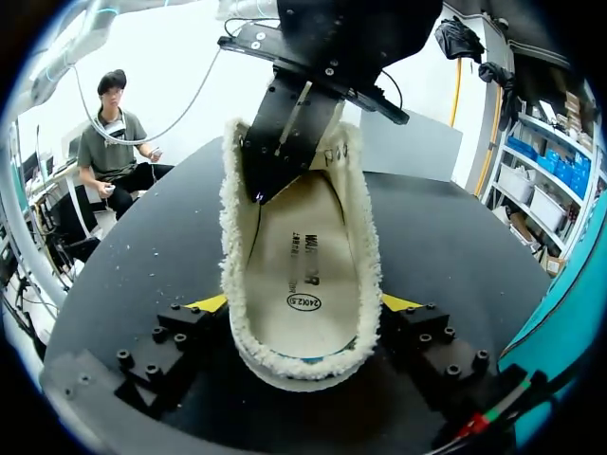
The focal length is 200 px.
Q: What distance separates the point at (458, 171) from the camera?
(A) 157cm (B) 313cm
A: (A) 157cm
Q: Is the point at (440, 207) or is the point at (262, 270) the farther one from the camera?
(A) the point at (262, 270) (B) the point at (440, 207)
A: (B) the point at (440, 207)
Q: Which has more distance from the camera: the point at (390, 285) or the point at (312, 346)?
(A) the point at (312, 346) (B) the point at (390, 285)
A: (B) the point at (390, 285)
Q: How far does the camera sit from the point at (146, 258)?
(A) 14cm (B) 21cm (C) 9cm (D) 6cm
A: (A) 14cm
